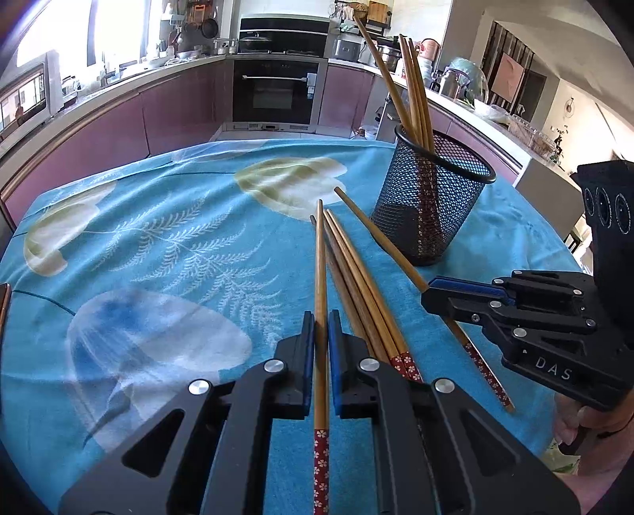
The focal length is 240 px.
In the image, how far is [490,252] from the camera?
23.6 centimetres

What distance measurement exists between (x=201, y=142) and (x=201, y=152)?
1.667 metres

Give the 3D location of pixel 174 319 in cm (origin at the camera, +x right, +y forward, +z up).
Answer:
(-9.5, 13.6, -4.2)

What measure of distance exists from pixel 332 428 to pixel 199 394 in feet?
0.278

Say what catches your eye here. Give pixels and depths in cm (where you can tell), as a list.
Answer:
- wooden chopstick (319, 258)
- mesh holder (431, 222)
- blue leaf-print cloth (159, 245): 17.3 cm

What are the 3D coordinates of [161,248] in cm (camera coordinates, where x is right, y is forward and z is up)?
(-13.0, 17.0, 0.6)

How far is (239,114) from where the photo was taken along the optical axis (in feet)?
6.499

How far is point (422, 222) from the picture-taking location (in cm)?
17.7

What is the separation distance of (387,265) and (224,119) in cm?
242.6

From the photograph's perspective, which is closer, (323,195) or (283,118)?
(323,195)

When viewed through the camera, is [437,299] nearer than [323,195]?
Yes

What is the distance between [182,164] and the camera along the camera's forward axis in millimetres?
247

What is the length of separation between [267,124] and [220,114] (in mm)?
480

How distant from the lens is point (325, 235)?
0.207 metres

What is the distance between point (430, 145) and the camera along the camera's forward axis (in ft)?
0.595

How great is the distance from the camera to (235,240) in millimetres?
191

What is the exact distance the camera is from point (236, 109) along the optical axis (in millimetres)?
1929

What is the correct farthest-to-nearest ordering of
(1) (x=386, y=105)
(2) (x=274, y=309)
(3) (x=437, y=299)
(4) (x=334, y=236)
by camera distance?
(1) (x=386, y=105)
(4) (x=334, y=236)
(2) (x=274, y=309)
(3) (x=437, y=299)
